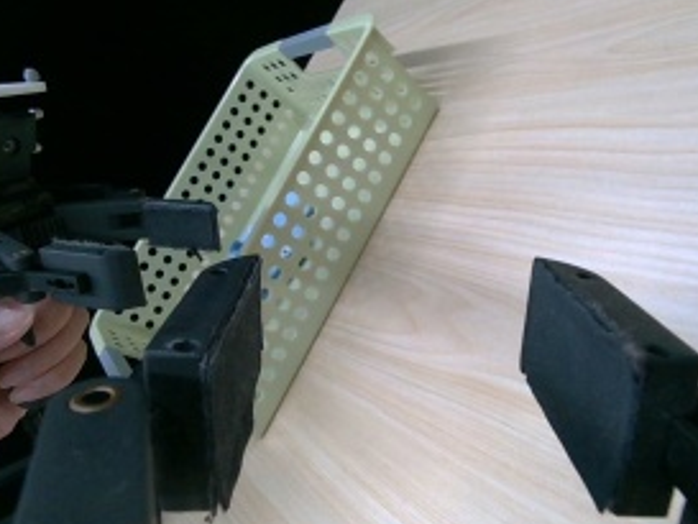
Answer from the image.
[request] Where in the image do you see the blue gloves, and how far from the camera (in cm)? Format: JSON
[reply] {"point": null, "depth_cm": null}
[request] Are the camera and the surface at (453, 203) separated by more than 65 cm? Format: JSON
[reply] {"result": false}
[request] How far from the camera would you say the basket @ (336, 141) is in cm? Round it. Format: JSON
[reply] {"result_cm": 35}
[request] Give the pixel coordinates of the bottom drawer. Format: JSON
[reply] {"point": null}
